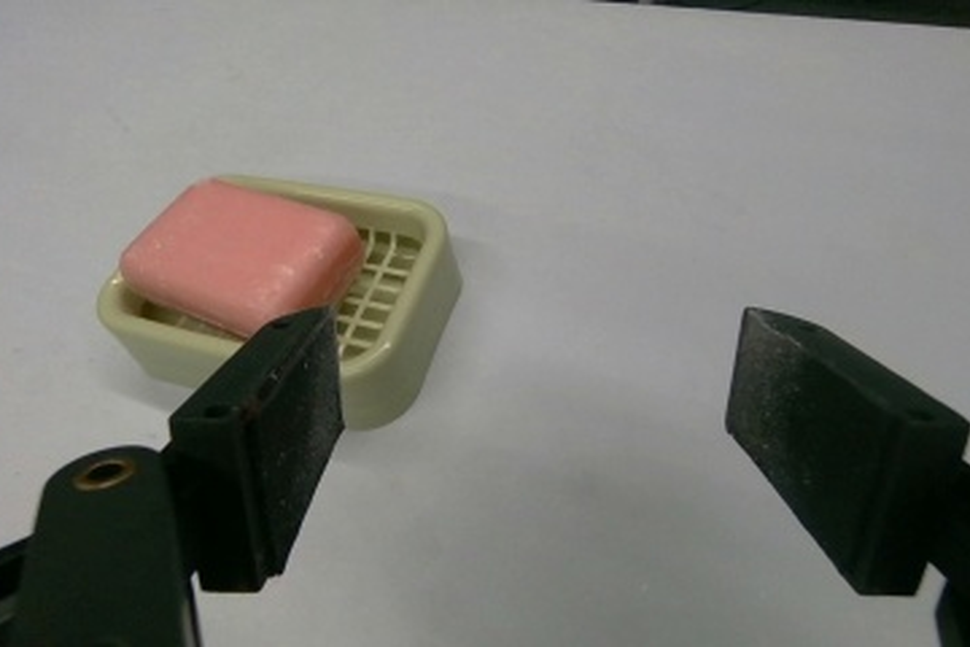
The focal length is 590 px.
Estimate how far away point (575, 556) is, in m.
0.178
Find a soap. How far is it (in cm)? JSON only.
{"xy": [243, 257], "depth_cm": 20.3}
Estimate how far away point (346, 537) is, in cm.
18.7
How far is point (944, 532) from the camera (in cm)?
6.7
